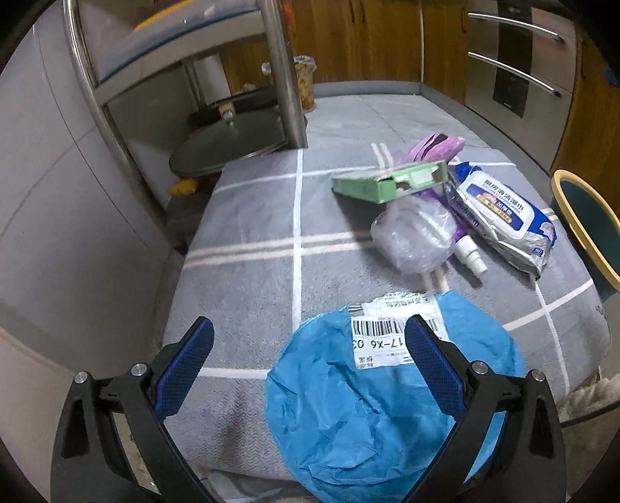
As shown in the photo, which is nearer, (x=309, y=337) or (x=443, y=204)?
(x=309, y=337)

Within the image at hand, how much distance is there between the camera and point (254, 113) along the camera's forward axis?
52.2 cm

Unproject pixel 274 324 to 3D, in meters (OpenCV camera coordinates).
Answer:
(-0.026, 0.057, 0.184)

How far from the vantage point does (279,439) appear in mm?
113

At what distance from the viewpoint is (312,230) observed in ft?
0.797

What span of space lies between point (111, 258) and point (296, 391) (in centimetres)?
46.8

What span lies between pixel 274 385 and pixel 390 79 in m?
1.626

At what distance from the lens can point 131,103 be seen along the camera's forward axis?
0.382m

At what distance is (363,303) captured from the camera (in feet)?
0.611

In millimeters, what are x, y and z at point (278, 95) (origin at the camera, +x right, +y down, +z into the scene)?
(-45, -246, 311)

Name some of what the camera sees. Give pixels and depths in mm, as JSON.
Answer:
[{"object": "green carton", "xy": [384, 182], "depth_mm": 158}, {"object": "crumpled blue mailer bag", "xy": [372, 418], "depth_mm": 118}]

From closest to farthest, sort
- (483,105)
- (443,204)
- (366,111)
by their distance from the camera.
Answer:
1. (443,204)
2. (483,105)
3. (366,111)

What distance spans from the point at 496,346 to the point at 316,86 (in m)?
1.506

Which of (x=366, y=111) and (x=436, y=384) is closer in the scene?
(x=436, y=384)

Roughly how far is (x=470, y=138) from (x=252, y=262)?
1106mm

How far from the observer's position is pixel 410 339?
10.3cm

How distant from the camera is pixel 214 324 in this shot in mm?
190

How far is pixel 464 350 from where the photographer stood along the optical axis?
13.3cm
